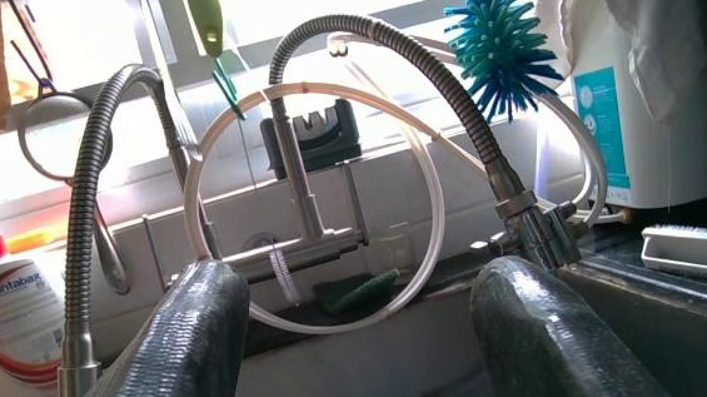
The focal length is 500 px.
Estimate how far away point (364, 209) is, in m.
0.475
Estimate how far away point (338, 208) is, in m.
0.470
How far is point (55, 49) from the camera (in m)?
0.452
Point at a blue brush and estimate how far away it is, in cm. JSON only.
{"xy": [496, 46], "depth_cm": 31.5}
